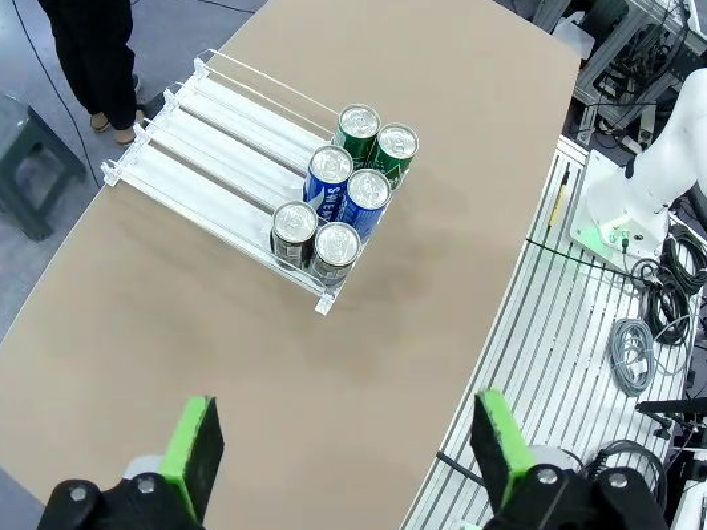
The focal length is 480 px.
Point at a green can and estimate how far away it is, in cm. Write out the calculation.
Location: (396, 146)
Edge pixels: (377, 144), (409, 162)
Span in the image = sqrt((409 - 377)^2 + (162 - 144)^2) = 37 px
Real span ≈ 4.6 cm
Depth = focal length * real span / span in the image = 480 * 4.6 / 37 = 59.7 cm
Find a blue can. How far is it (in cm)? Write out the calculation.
Location: (332, 164)
Edge pixels: (308, 176), (346, 188)
Span in the image = sqrt((346 - 308)^2 + (188 - 176)^2) = 40 px
Real span ≈ 4.6 cm
Depth = focal length * real span / span in the image = 480 * 4.6 / 40 = 55.2 cm
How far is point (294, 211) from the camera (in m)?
0.54
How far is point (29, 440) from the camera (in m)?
0.51
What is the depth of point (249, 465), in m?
0.56
